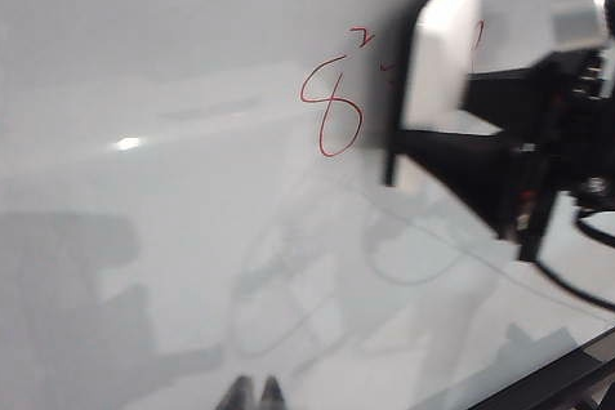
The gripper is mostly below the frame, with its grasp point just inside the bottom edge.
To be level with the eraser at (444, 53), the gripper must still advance 25 centimeters.
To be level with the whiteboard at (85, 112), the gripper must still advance 17 centimeters.
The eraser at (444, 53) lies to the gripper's right.
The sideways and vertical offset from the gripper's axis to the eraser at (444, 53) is 8 centimeters right and 2 centimeters down.
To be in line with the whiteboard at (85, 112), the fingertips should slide 9 centimeters left.
